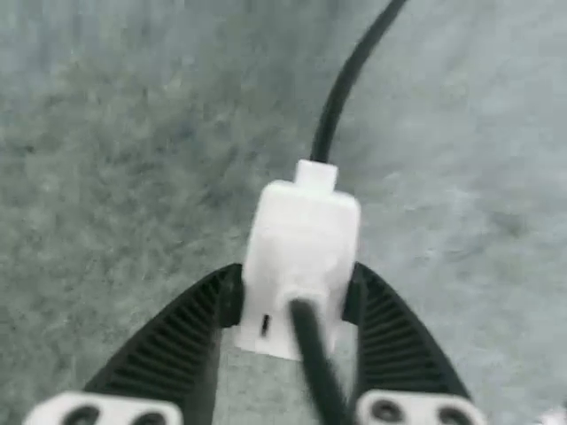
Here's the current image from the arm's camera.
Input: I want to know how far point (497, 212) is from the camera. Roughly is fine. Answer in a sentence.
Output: From the viewpoint of this photo, point (497, 212) is 0.18 metres away.
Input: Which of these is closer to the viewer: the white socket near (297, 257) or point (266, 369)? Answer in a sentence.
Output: Comparing the white socket near (297, 257) and point (266, 369), the smaller distance from the camera belongs to the white socket near (297, 257).
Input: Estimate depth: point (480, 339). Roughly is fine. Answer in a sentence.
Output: From where the picture was taken, point (480, 339) is about 0.19 metres away.
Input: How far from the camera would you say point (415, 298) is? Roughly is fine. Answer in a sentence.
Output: Seen from the camera, point (415, 298) lies at a depth of 0.18 metres.
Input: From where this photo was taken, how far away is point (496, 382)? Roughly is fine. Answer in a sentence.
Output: The estimated depth of point (496, 382) from the camera is 0.20 metres.
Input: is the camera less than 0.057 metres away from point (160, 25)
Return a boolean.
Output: false
